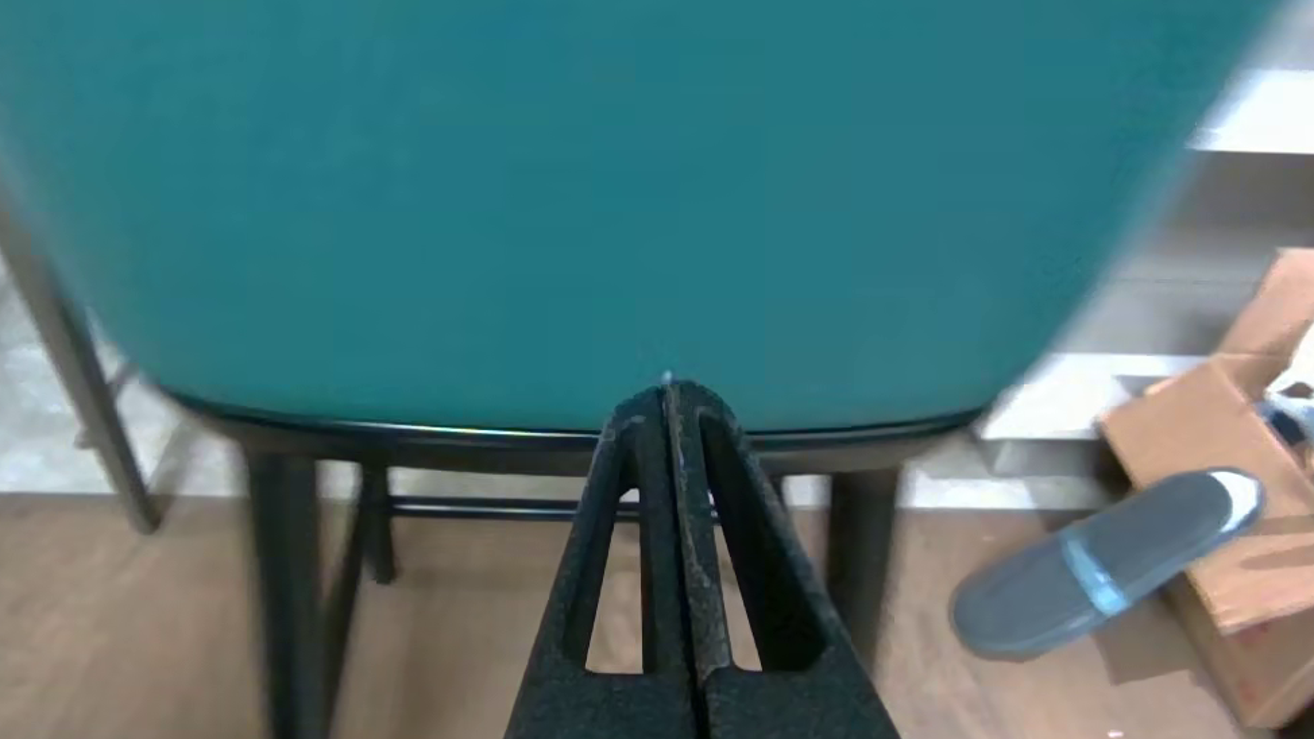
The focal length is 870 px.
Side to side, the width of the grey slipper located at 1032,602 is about 9.9 centimetres.
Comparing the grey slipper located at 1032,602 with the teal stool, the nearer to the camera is the teal stool.
